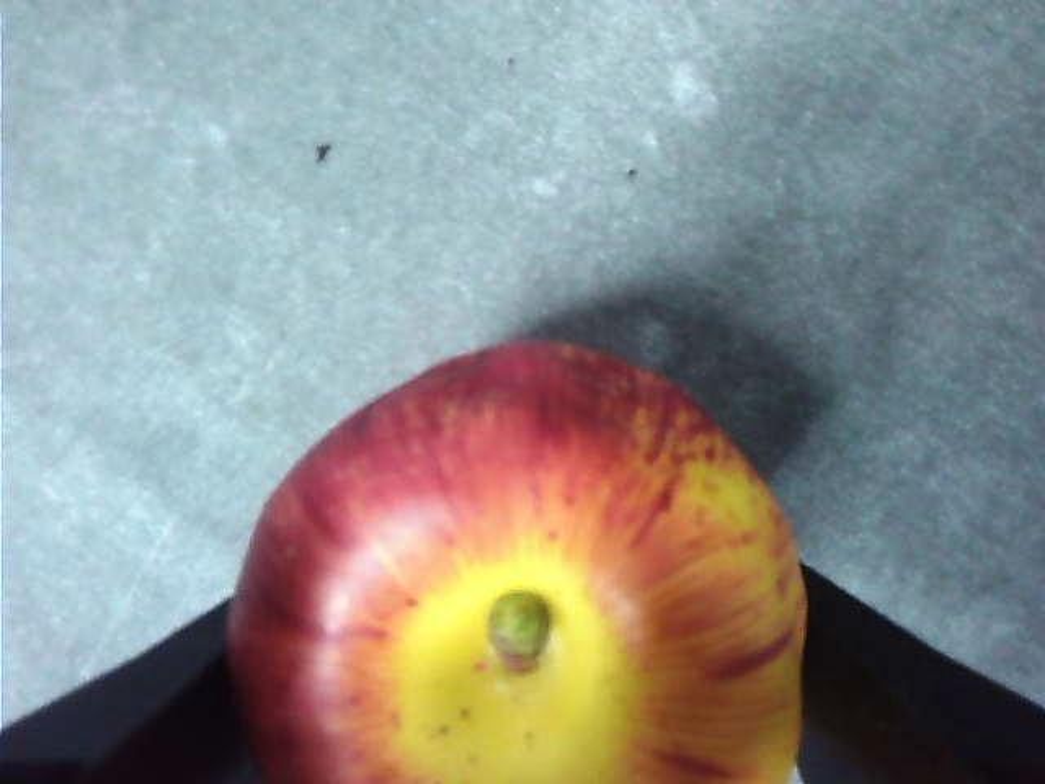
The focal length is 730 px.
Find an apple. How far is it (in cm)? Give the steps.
Location: (523, 590)
Edges: (245, 562), (797, 562)
Size in pixels = 797 - 245 = 552 px
Real size ≈ 6.1 cm
Distance = focal length × real size / size in pixels = 730 × 6.1 / 552 = 8.1 cm
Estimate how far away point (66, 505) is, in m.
0.148
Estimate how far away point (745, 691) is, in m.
0.075
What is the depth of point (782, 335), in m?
0.128
